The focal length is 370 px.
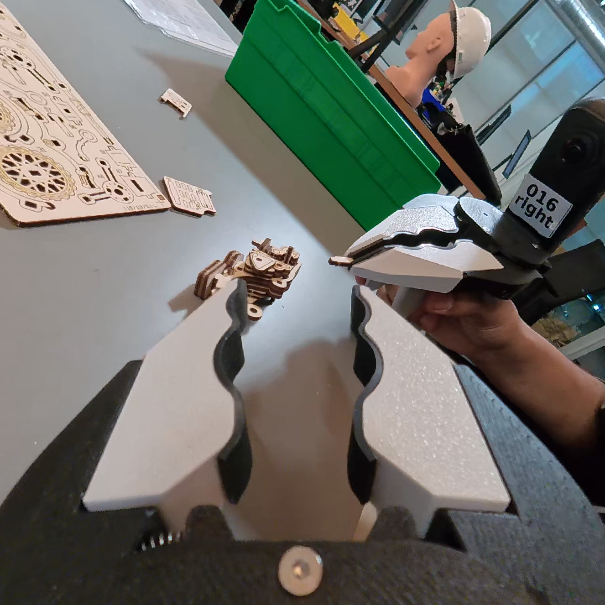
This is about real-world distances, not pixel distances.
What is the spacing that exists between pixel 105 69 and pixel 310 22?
375 mm

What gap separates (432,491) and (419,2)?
141.5cm

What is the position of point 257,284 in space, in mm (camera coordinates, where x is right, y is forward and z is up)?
(-27, 217, 10)

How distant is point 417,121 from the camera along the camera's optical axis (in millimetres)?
1540

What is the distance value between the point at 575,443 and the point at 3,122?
46.9 centimetres

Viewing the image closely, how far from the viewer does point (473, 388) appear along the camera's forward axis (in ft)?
0.277

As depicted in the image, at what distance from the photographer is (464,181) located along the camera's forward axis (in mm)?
1528

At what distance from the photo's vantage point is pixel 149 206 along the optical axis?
0.717ft

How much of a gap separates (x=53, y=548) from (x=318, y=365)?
19.3 centimetres

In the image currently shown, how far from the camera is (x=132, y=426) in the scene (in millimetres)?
74

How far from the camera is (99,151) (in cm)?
21.9

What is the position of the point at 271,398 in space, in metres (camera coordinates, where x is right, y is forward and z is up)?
(-0.017, 0.196, -0.052)

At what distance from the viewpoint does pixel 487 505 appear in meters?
0.060

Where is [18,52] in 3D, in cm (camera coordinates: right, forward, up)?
(-16.5, 22.3, 14.4)

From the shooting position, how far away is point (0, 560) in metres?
0.053

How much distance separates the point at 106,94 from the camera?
0.861 feet

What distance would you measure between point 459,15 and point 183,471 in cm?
186.6

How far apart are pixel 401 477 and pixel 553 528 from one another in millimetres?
24
